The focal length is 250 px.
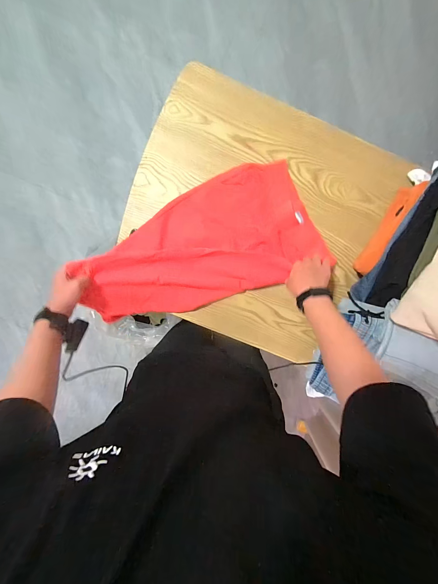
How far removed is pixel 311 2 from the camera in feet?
3.736

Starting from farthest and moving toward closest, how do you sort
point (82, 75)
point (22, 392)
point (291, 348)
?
point (82, 75) > point (291, 348) > point (22, 392)

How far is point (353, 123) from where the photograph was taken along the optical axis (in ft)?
4.358

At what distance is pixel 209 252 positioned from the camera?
0.626 m

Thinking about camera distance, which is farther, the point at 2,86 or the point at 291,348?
the point at 2,86

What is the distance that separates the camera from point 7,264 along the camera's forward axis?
1.439 metres

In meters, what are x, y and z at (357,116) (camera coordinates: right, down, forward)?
(0.719, -0.912, 1.310)

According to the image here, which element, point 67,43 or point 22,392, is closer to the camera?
point 22,392

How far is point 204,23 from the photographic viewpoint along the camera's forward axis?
1.235m

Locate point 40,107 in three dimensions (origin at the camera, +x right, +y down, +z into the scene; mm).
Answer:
(-938, -969, 1327)

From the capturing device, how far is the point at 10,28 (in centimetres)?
127.6

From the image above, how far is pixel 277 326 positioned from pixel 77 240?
3.979ft

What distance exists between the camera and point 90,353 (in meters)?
1.480

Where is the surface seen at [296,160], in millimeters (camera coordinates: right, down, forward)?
(192, -327, 626)

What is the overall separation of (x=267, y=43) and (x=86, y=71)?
931mm

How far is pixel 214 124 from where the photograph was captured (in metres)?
0.612

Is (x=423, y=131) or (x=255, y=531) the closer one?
(x=255, y=531)

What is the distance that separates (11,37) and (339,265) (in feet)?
6.336

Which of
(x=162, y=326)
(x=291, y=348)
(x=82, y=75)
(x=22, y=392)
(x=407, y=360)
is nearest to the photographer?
(x=22, y=392)

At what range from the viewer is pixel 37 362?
1.424ft

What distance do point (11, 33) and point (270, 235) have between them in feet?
5.810

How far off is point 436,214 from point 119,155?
133.7 centimetres

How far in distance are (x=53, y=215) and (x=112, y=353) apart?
85.2cm
